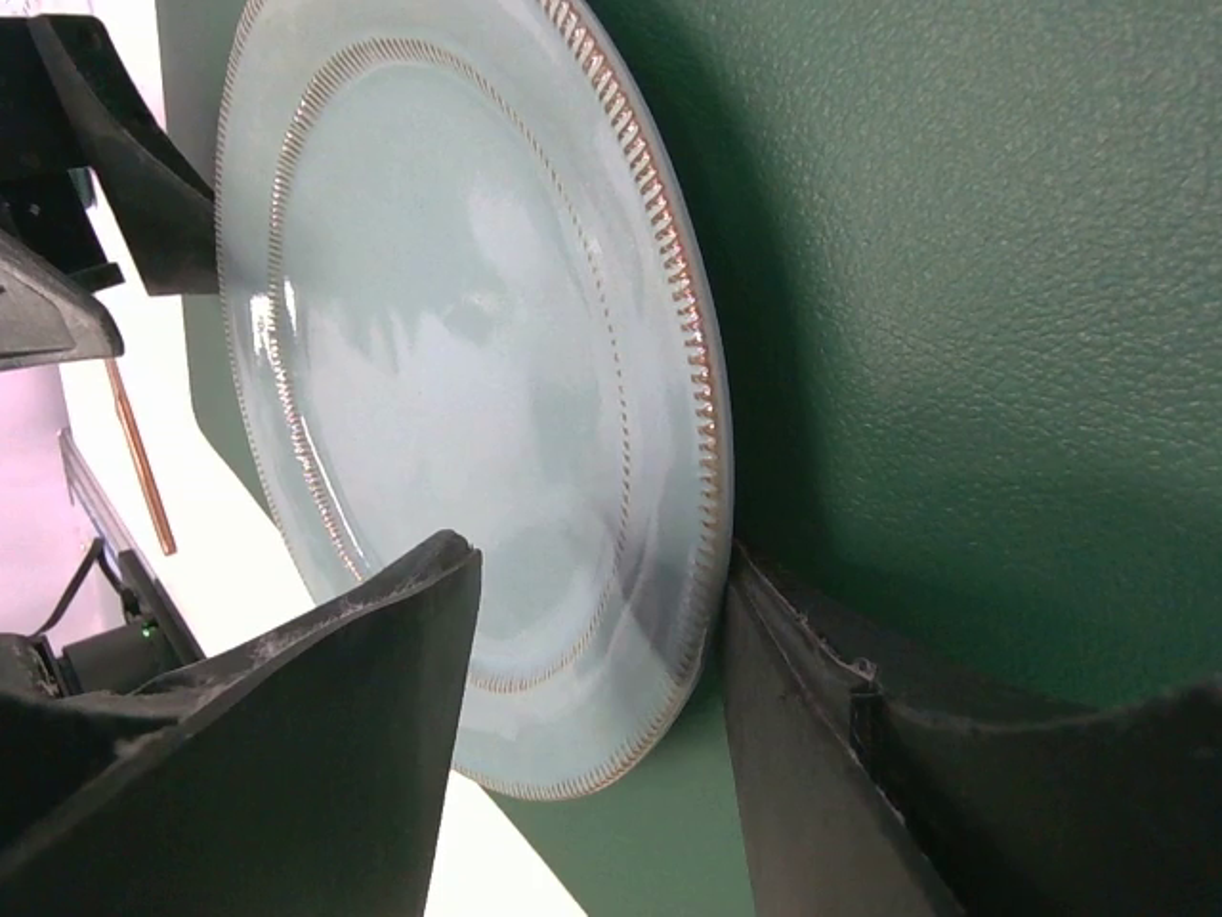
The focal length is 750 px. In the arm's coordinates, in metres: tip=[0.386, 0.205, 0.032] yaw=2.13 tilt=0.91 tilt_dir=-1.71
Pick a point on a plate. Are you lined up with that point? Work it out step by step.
Plate: pixel (478, 352)
Going straight down, the gripper lands at: (620, 534)
Offset right in the image ~ -0.050 m
Offset up in the image ~ 0.030 m
Image right, in the arm's axes = (cos(yaw), sin(yaw)) = (cos(2.13), sin(2.13)) = (-0.531, 0.848)
Image up, in the arm's axes = (-sin(yaw), cos(yaw)) = (-0.848, -0.531)
Move = offset right * image right + offset up * image up = -0.050 * (-0.531, 0.848) + 0.030 * (-0.848, -0.531) = (0.001, -0.058) m
Goal = tip + move = (0.386, 0.205) + (0.001, -0.058) = (0.387, 0.147) m
Length of the move = sqrt(0.001**2 + (-0.058)**2) = 0.058 m
Lined up (within 0.02 m)? 0.058 >= 0.02, so no
